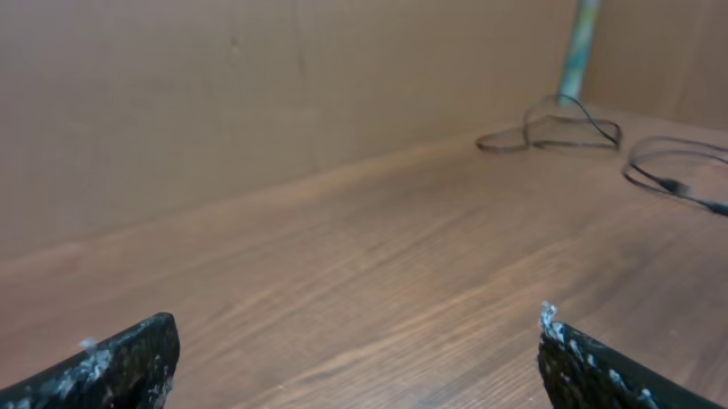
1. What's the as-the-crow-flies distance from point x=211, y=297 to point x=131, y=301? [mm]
around 88 mm
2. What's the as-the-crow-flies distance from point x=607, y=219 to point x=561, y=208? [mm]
around 57 mm
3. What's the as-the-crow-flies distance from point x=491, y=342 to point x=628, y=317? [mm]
around 135 mm
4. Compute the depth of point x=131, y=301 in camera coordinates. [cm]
around 40.2 cm
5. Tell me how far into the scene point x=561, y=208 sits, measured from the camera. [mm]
around 515 mm
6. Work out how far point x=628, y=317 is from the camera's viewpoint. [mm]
around 342 mm
